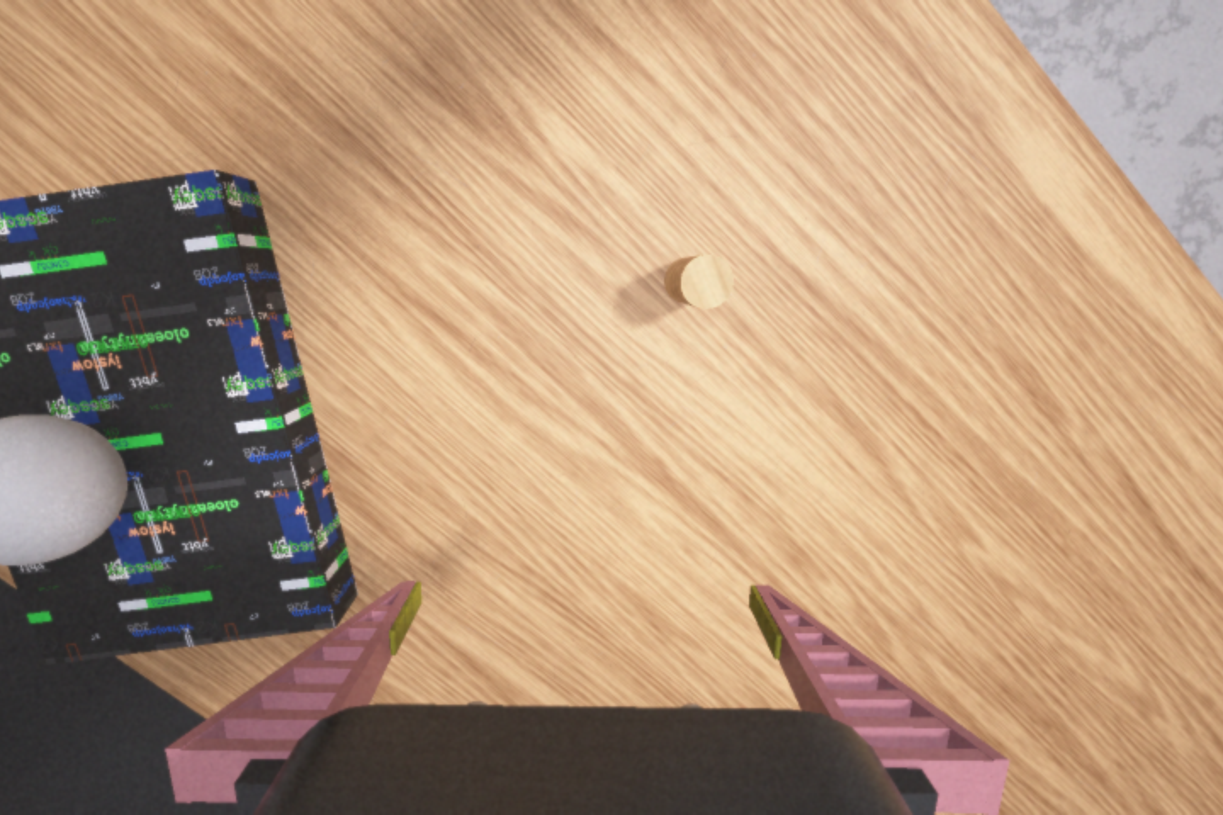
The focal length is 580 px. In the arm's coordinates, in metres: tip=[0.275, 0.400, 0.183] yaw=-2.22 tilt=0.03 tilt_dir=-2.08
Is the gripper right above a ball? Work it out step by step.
Ball: at (24, 489)
Spot straight below the gripper: (578, 429)
Gap right in the image: about -0.226 m
Gap up in the image: about 0.000 m
Image right, in the arm's axes = (cos(yaw), sin(yaw)) = (cos(-2.22), sin(-2.22)) = (-0.605, -0.797)
Image up, in the arm's axes = (-sin(yaw), cos(yaw)) = (0.797, -0.605)
Move = gap right * image right + gap up * image up = -0.226 * (-0.605, -0.797) + 0.000 * (0.797, -0.605) = (0.137, 0.180) m
Goal = tip + move = (0.275, 0.400) + (0.137, 0.180) = (0.412, 0.580) m
Length of the move = sqrt(0.137^2 + 0.180^2) = 0.226 m
Lined up (within 0.02 m)? 0.226 >= 0.02, so no
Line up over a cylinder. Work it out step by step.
Cylinder: at (698, 281)
Spot straight below the gripper: (578, 429)
Gap right in the image: about 0.054 m
Gap up in the image: about 0.083 m
Image right, in the arm's axes = (cos(yaw), sin(yaw)) = (cos(-2.22), sin(-2.22)) = (-0.605, -0.797)
Image up, in the arm's axes = (-sin(yaw), cos(yaw)) = (0.797, -0.605)
Move = gap right * image right + gap up * image up = 0.054 * (-0.605, -0.797) + 0.083 * (0.797, -0.605) = (0.033, -0.093) m
Goal = tip + move = (0.275, 0.400) + (0.033, -0.093) = (0.308, 0.307) m
Length of the move = sqrt(0.033^2 + (-0.093)^2) = 0.099 m
Lined up already (within 0.02 m)? 0.099 >= 0.02, so no
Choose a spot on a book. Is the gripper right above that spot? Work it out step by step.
Book: at (160, 377)
Spot straight below the gripper: (578, 429)
Gap right in the image: about -0.206 m
Gap up in the image: about 0.035 m
Image right, in the arm's axes = (cos(yaw), sin(yaw)) = (cos(-2.22), sin(-2.22)) = (-0.605, -0.797)
Image up, in the arm's axes = (-sin(yaw), cos(yaw)) = (0.797, -0.605)
Move = gap right * image right + gap up * image up = -0.206 * (-0.605, -0.797) + 0.035 * (0.797, -0.605) = (0.153, 0.143) m
Goal = tip + move = (0.275, 0.400) + (0.153, 0.143) = (0.428, 0.543) m
Length of the move = sqrt(0.153^2 + 0.143^2) = 0.209 m
Lined up (within 0.02 m)? 0.209 >= 0.02, so no
